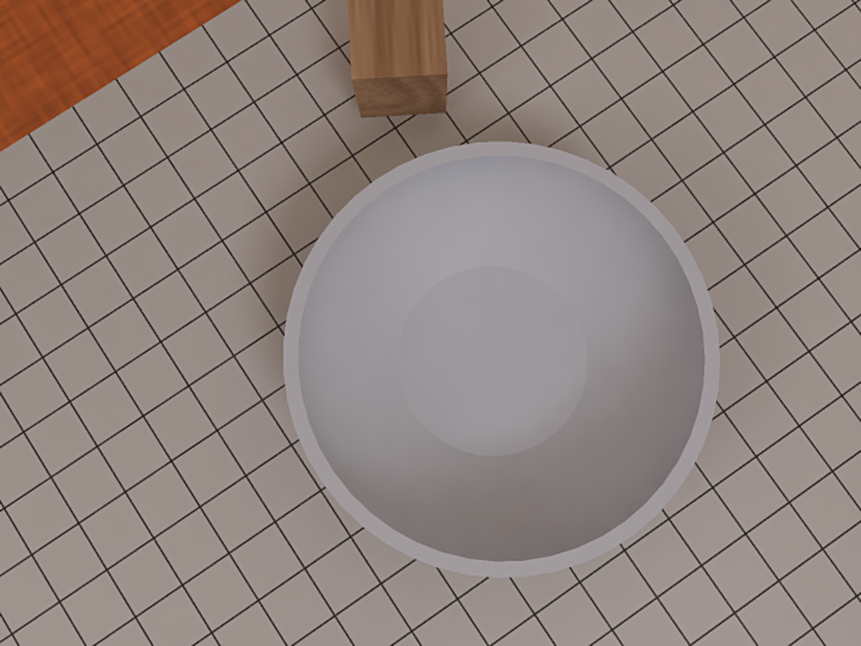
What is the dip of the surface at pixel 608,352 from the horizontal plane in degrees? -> 30 deg
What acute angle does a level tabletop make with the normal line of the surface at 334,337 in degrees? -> 42 deg
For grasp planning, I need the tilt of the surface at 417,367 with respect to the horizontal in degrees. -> 0 deg
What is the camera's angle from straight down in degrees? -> 7 deg
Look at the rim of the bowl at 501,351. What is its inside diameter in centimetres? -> 13.1 centimetres
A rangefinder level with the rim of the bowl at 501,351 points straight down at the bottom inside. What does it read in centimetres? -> 3.6 centimetres
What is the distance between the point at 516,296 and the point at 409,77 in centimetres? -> 8.7 centimetres
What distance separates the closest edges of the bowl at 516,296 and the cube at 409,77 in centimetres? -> 2.9 centimetres
